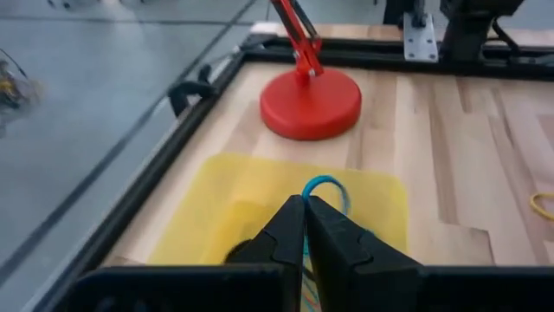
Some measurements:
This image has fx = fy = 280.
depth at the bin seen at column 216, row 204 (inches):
12
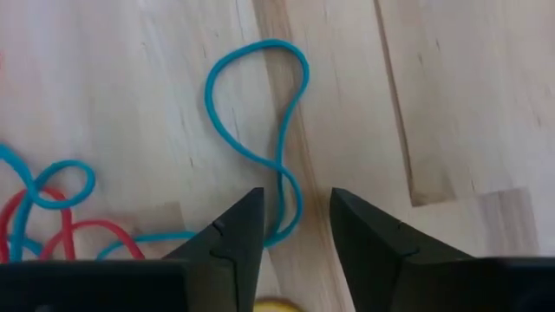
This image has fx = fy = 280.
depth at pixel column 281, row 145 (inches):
4
